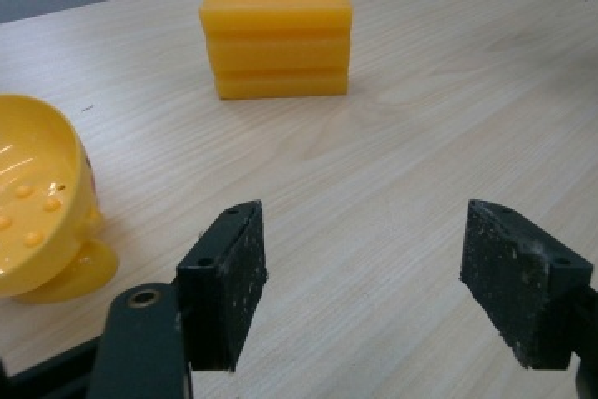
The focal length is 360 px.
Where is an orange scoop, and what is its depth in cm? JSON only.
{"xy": [49, 263], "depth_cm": 15.0}
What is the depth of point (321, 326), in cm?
17.2
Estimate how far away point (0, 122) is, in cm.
19.1
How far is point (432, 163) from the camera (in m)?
0.250
